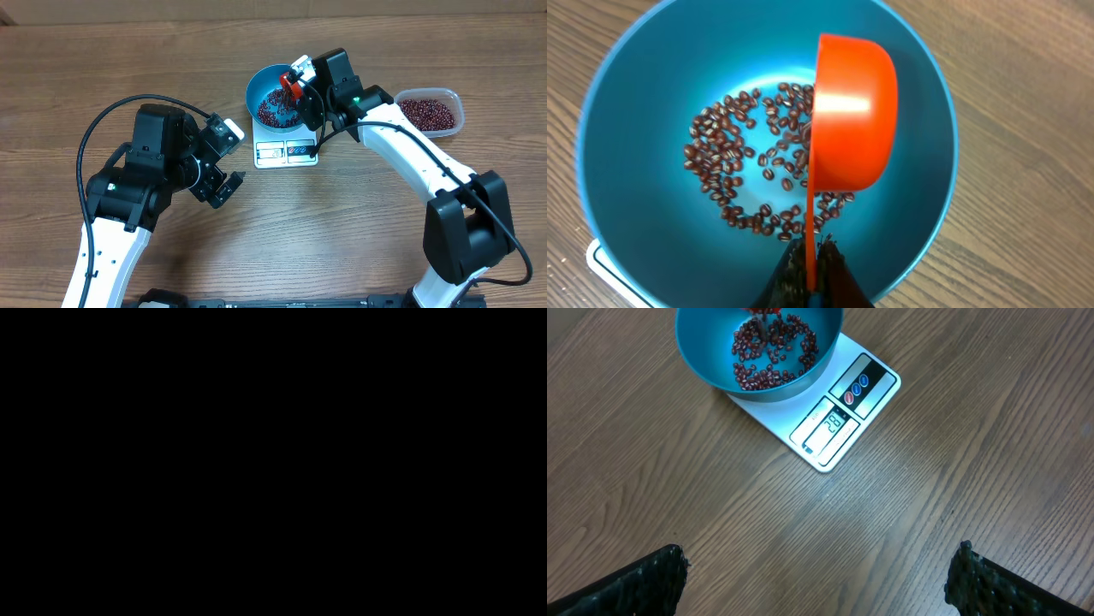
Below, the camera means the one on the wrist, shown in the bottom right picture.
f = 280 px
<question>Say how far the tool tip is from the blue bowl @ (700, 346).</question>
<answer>0.289 m</answer>
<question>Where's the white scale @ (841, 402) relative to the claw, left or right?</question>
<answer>Right</answer>
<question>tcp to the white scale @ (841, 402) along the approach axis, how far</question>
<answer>0.258 m</answer>
